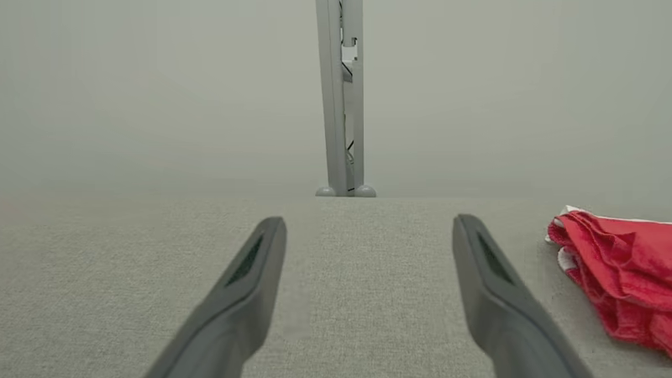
> Who's closer to the camera, the spot at pixel [537, 78] or the spot at pixel [147, 164]?
The spot at pixel [537, 78]
> How far is the spot at pixel [70, 76] from me, looking through this camera? (Unit: centimeters)
71.5cm
> camera to the spot at pixel [351, 72] distance pls
(Unit: centimeters)
66.7cm
> Compared with the spot at pixel [44, 268], is the spot at pixel [447, 347] farther from the camera?
No
> What is the distance between the spot at pixel [310, 143] and the spot at pixel [70, 76], measured point to point? (Unit: centimeters)
42.2cm
> What's the distance to the spot at pixel [310, 143] from the camera position? (Unit: centimeters)
72.4cm
